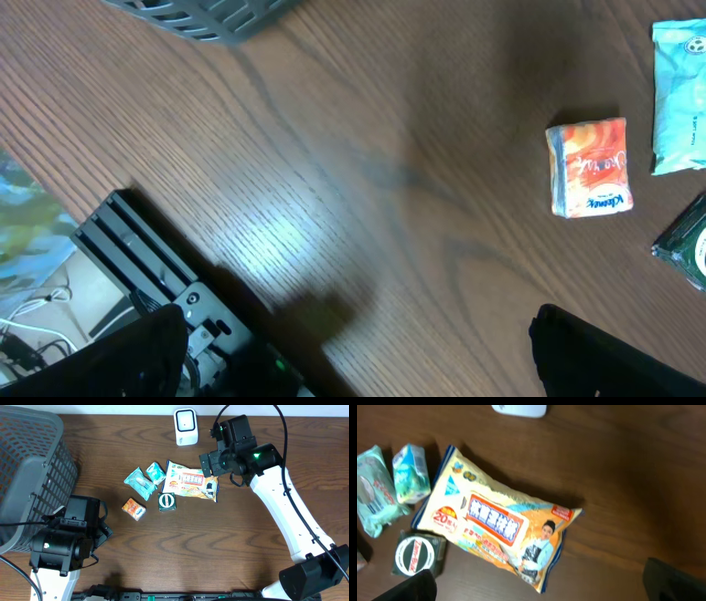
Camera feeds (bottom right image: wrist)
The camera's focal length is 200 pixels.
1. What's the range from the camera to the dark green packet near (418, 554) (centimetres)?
Approximately 29.0 centimetres
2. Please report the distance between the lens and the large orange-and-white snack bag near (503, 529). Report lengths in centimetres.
Approximately 27.1 centimetres
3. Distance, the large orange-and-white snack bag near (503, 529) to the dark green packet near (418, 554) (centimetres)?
Approximately 13.2 centimetres
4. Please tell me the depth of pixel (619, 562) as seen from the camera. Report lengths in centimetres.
Approximately 31.0 centimetres
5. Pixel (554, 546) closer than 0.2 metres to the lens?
No
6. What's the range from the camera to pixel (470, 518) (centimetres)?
Approximately 29.1 centimetres
